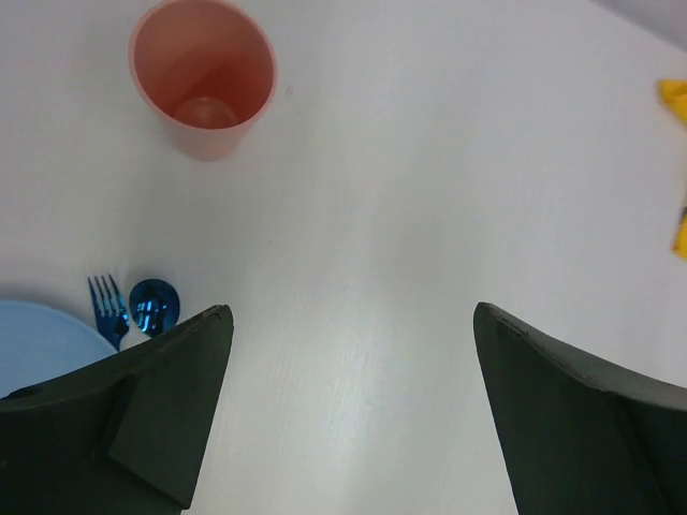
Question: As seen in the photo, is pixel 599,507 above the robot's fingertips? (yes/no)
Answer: No

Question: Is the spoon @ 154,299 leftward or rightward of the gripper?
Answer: Left

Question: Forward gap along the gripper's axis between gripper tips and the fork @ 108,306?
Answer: 4.4 in

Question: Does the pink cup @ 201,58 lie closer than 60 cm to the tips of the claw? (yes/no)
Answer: Yes

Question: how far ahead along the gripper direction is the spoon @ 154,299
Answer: 4.5 in

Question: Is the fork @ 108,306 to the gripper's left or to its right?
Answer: Left

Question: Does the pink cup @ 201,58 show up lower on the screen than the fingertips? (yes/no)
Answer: No

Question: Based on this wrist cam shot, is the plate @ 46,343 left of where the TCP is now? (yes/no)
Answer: Yes

